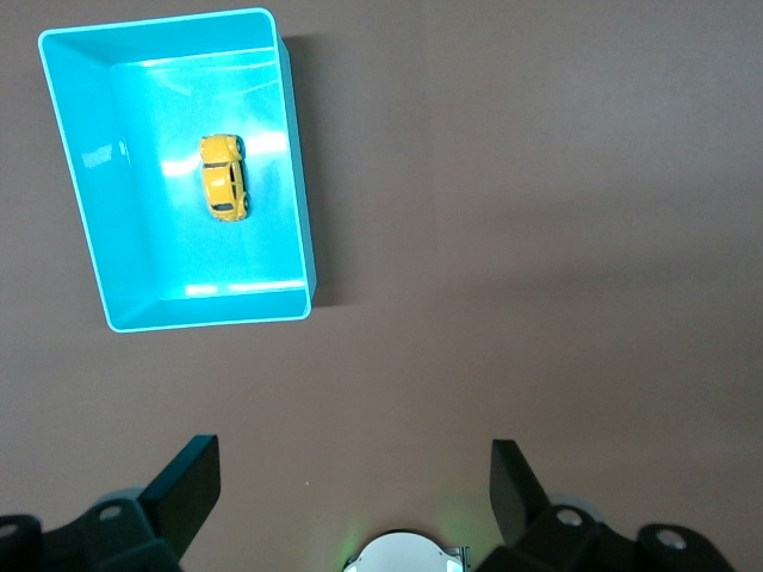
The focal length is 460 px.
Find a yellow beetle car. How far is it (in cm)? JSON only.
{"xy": [221, 151], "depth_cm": 55.5}
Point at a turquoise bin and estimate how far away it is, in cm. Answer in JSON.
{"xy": [149, 86], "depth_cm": 56.3}
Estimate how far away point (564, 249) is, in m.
0.601
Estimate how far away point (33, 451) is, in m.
0.694
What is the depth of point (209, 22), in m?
0.460
